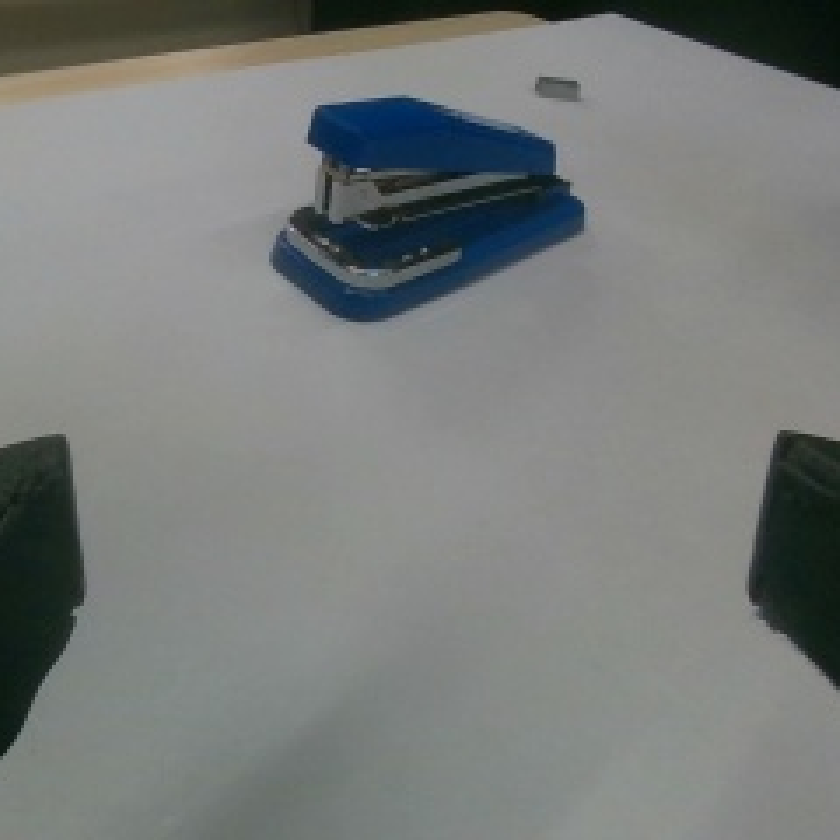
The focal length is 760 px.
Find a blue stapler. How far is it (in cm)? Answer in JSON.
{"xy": [446, 201], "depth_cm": 27.7}
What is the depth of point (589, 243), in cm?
31.6
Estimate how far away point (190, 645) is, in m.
0.165
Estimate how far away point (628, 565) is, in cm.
19.2
